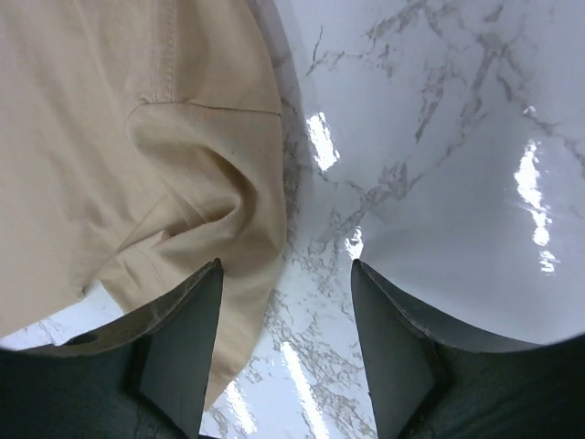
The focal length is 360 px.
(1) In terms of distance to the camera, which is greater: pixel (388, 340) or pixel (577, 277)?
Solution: Pixel (577, 277).
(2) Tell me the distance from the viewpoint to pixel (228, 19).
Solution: About 0.128 m.
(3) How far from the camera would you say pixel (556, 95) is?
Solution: About 0.106 m.
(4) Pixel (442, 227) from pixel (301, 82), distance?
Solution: About 0.077 m.
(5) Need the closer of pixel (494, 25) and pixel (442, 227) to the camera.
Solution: Pixel (494, 25).
